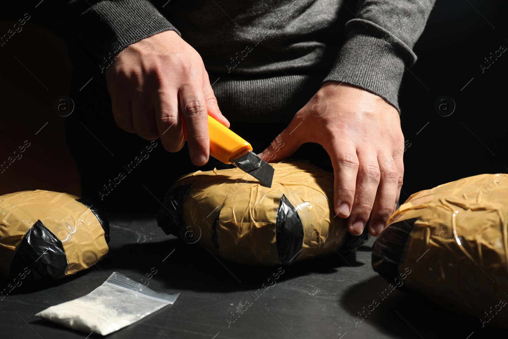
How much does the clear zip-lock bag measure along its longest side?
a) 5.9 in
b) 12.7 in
a)
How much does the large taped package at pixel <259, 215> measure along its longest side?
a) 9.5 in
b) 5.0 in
a)
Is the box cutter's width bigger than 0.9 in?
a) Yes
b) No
a)
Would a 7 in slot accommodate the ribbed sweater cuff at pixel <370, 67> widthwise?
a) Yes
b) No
a)
